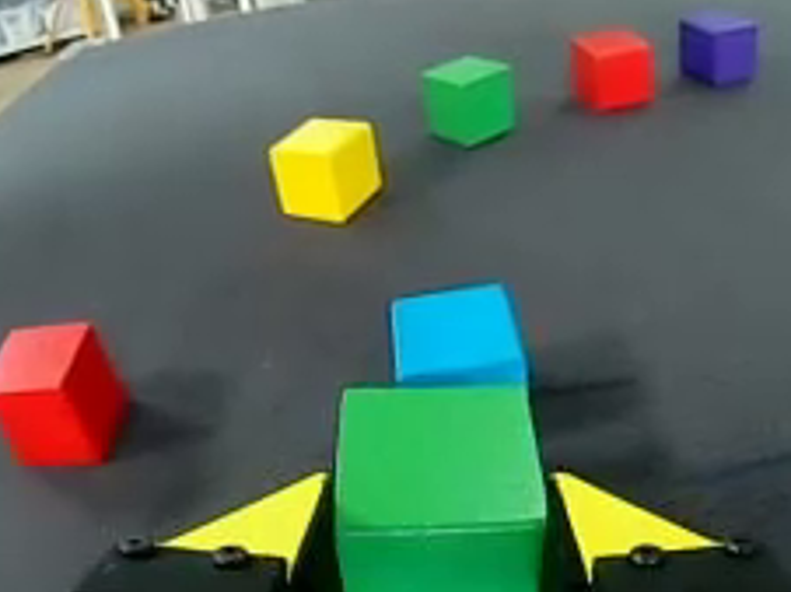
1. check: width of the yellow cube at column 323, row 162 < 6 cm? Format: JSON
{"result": true}
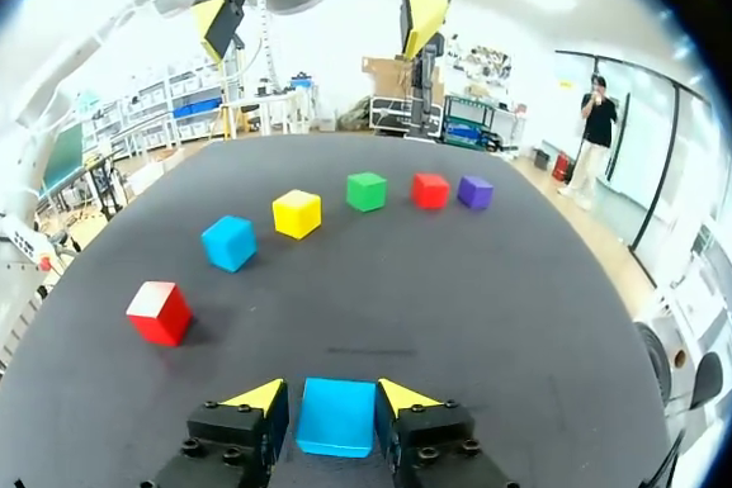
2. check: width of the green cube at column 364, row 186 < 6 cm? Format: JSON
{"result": true}
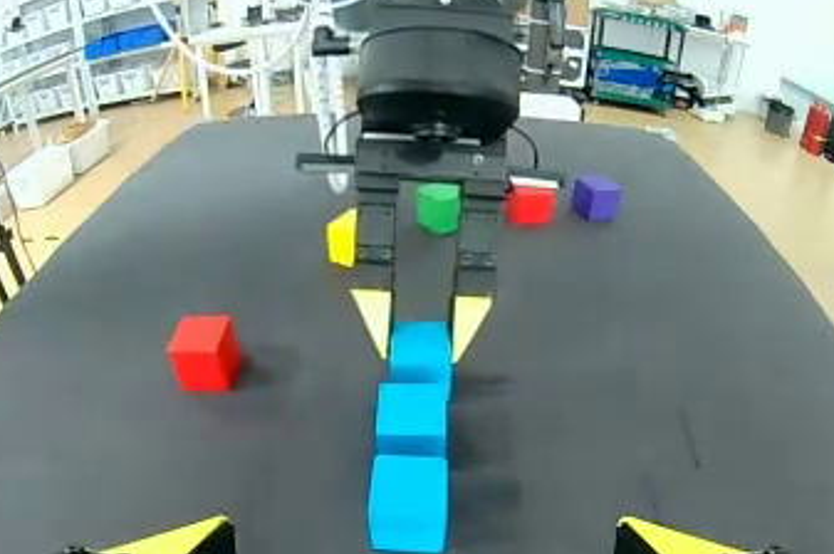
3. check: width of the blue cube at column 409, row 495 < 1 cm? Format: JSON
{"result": false}
